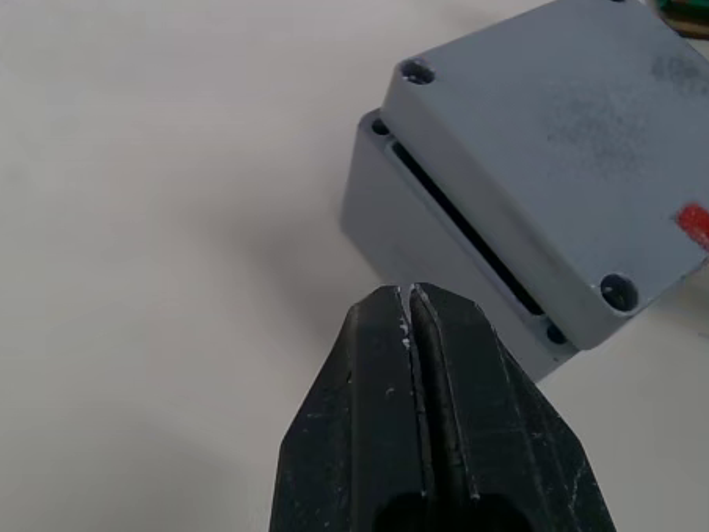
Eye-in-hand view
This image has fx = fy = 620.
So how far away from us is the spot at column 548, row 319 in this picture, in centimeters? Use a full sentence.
In this image, the depth of the spot at column 548, row 319 is roughly 13 centimetres.

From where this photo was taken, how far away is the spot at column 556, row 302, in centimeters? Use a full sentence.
The picture puts the spot at column 556, row 302 at a depth of 13 centimetres.

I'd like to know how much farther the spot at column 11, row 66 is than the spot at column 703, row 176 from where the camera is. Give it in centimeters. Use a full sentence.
In this image, the spot at column 11, row 66 is behind the spot at column 703, row 176 by roughly 6 centimetres.

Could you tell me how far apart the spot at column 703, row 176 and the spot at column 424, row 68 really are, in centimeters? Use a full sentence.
The distance separating the spot at column 703, row 176 and the spot at column 424, row 68 is roughly 7 centimetres.

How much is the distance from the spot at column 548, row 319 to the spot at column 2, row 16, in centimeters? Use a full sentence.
The Euclidean distance from the spot at column 548, row 319 to the spot at column 2, row 16 measures 20 centimetres.

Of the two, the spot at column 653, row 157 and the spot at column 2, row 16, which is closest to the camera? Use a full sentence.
Of the spot at column 653, row 157 and the spot at column 2, row 16, the camera is closer to the spot at column 653, row 157.

